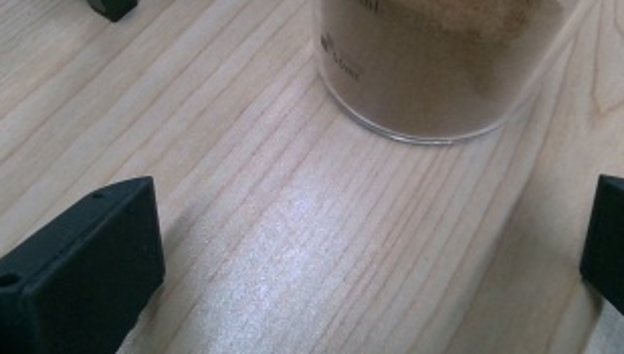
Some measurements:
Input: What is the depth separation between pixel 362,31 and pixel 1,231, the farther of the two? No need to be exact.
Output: 2cm
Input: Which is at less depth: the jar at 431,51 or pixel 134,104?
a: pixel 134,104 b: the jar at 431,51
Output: b
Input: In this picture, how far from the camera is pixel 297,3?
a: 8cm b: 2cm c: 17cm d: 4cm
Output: c
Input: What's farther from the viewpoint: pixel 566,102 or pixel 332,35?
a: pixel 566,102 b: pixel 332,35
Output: a
